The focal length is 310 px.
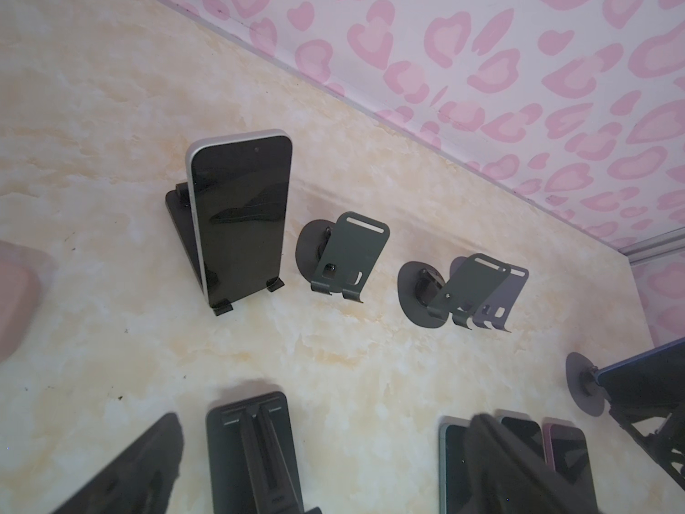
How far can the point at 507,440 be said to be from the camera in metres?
0.08

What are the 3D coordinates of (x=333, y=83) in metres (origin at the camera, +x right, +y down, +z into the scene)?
(-0.016, -0.255, 0.480)

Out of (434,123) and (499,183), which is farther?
(499,183)

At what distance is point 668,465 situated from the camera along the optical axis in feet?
1.23

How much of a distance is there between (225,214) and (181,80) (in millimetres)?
247

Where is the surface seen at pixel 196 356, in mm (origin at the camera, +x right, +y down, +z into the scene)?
(-130, 83, 265)

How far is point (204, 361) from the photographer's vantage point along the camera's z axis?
0.27 m

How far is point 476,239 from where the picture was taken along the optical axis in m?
0.50

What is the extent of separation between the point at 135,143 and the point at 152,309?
0.541 feet

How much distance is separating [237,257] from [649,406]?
0.54 meters

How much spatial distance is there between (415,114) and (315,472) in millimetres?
490

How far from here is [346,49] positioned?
439 mm

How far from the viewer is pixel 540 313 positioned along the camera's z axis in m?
0.51

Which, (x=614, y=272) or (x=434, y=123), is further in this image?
(x=614, y=272)

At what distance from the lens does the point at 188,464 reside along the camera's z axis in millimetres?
237

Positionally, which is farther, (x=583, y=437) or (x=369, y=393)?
(x=583, y=437)

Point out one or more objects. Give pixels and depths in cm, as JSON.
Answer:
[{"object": "black stand", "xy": [180, 220], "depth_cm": 29.1}]

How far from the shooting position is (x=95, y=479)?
64 millimetres
